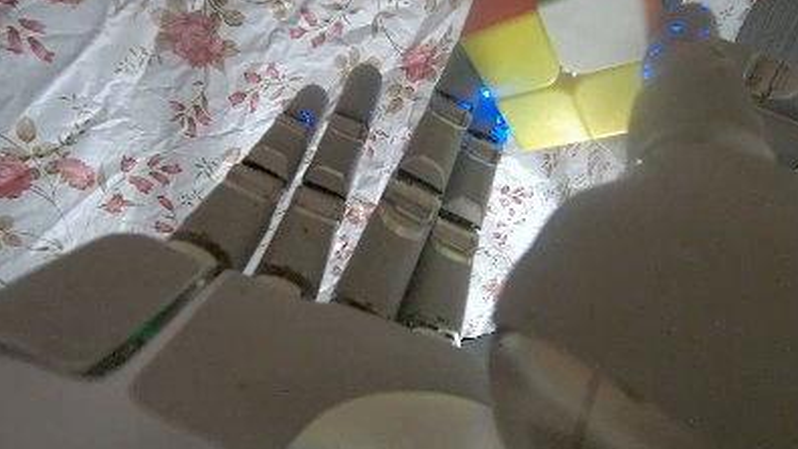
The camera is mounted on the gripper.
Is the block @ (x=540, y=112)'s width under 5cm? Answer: Yes
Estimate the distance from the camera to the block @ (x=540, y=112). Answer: It's 14.0cm away.
